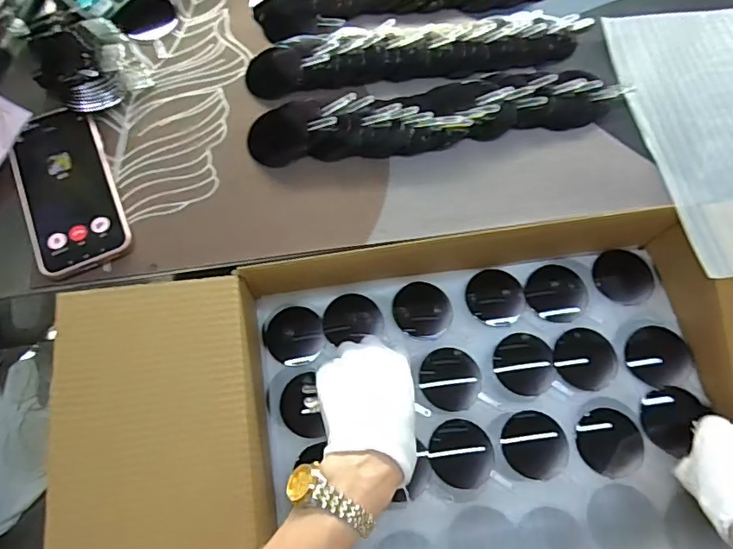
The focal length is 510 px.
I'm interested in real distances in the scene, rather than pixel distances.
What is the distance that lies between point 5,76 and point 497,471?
637 millimetres

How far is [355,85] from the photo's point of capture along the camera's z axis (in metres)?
0.51

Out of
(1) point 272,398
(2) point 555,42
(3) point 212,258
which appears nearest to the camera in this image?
(3) point 212,258

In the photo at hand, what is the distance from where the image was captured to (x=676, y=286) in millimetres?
518

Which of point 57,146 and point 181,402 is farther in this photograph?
point 57,146

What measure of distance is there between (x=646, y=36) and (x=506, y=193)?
9.15 inches

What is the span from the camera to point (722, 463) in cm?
39.9

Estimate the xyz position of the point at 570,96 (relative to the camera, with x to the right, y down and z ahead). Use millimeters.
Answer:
(190, -168, 501)

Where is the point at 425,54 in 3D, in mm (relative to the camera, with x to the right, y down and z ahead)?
(56, -216, 512)

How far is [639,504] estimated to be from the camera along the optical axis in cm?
45.6

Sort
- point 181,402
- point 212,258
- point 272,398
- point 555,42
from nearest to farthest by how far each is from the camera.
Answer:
point 181,402, point 212,258, point 272,398, point 555,42

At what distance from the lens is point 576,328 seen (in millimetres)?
519

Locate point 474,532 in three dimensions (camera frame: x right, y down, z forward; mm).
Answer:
(91, 221, 447)

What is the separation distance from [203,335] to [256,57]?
291 millimetres

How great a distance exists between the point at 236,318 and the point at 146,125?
0.22 meters

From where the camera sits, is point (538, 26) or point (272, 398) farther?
point (538, 26)

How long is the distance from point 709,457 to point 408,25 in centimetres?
46.1

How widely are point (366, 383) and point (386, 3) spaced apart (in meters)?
0.39

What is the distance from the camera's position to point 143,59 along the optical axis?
510mm

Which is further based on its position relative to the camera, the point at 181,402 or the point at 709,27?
the point at 709,27

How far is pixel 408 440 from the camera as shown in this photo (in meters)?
0.38

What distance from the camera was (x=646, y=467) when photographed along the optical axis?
18.62 inches

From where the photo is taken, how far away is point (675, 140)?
1.637ft
